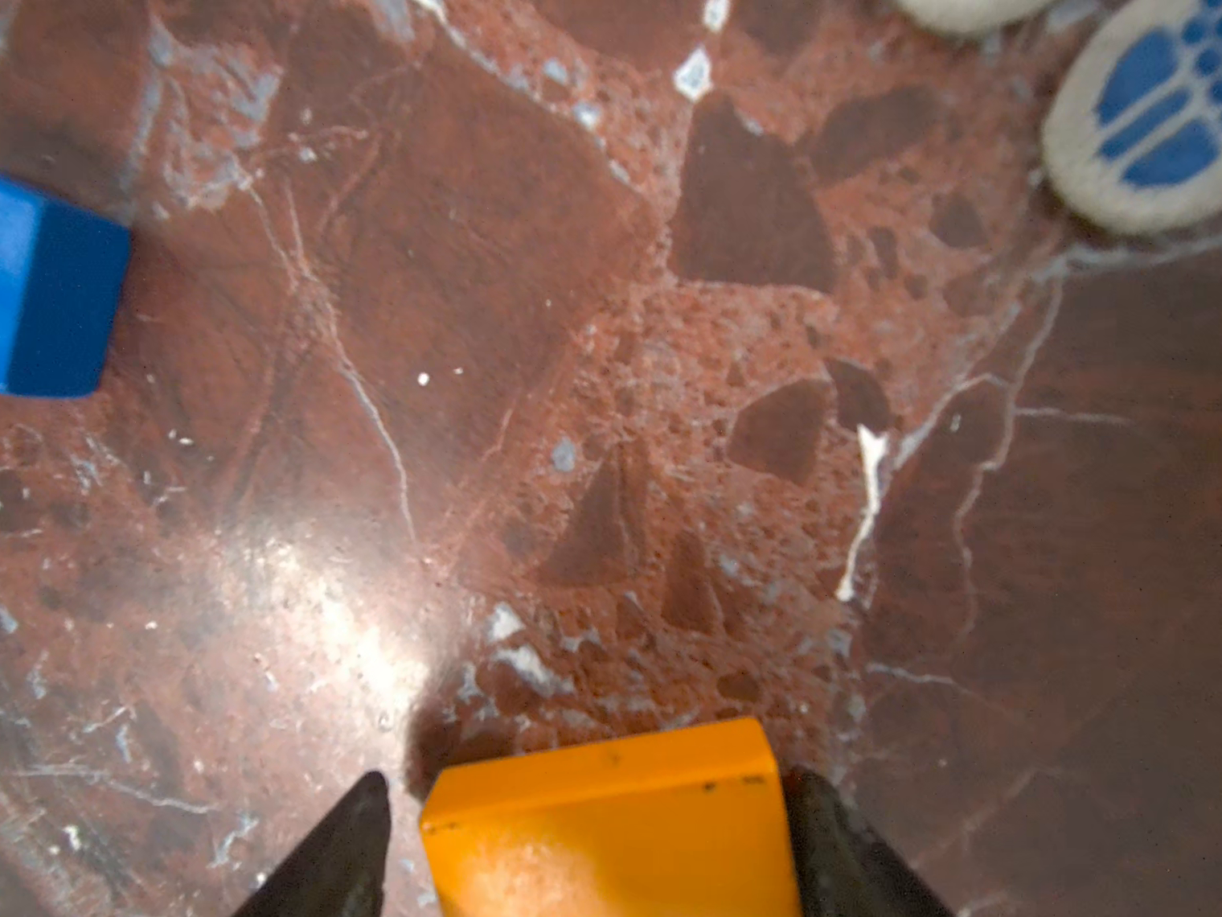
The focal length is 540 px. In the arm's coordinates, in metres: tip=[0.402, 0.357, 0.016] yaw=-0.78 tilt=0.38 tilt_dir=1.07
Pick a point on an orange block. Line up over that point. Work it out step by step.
Orange block: at (617, 845)
Going straight down, the gripper lands at: (576, 797)
Offset right in the picture ≈ 0.007 m
Offset up in the picture ≈ 0.000 m
Picture right, in the arm's axes = (cos(yaw), sin(yaw)) = (cos(-0.78), sin(-0.78)) = (0.711, -0.703)
Picture up, in the arm's axes = (-sin(yaw), cos(yaw)) = (0.703, 0.711)
Move = offset right × picture right + offset up × picture up = 0.007 × (0.711, -0.703) + 0.000 × (0.703, 0.711) = (0.005, -0.005) m
New position = tip + move = (0.402, 0.357) + (0.005, -0.005) = (0.407, 0.352) m
Distance to move = √(0.005² + (-0.005)²) = 0.007 m
Lined up already (within 0.02 m)? 0.007 < 0.02, so yes
